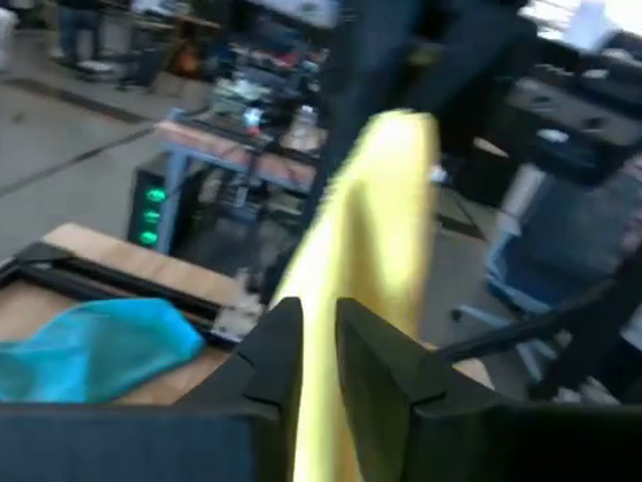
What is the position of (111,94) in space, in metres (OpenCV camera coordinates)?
(-2.466, -1.725, 4.897)

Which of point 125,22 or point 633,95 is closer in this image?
point 633,95

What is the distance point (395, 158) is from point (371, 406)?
2.95 inches

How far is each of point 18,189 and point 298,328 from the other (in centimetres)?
300.4

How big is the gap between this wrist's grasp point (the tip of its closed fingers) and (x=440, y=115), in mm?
88

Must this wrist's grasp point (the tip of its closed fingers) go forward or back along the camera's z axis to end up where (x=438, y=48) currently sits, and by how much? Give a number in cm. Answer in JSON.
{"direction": "forward", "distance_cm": 4.7}

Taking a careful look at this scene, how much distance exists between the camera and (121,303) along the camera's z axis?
54.1 cm

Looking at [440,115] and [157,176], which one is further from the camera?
[157,176]

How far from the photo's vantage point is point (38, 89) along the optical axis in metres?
4.371

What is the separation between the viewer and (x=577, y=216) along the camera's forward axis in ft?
7.715

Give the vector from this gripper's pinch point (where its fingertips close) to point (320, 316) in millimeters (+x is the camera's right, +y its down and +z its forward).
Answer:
(-1, 1, 9)

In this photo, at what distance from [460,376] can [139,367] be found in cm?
49.1

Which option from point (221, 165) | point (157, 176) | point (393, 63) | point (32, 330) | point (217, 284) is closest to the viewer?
point (393, 63)

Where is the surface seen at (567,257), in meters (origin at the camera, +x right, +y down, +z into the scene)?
(1.240, 0.086, 2.287)

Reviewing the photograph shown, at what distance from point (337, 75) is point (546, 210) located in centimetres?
244.7

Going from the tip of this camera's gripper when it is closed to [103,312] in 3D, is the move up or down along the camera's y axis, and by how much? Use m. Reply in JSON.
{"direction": "down", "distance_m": 0.070}

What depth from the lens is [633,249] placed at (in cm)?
49.5

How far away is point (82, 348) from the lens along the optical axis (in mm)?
450

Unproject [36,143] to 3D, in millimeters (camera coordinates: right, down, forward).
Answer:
(-2170, -741, 3117)

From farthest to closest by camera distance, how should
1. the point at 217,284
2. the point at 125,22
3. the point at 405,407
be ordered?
the point at 125,22, the point at 217,284, the point at 405,407

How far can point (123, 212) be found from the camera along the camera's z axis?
2.648 m

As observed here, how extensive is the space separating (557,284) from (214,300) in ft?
7.028

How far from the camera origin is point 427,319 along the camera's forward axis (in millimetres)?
2556

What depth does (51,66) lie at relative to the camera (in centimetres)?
497.6

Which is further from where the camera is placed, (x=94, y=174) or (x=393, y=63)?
(x=94, y=174)

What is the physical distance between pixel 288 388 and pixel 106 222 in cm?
271.9

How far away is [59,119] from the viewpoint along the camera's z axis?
12.259ft
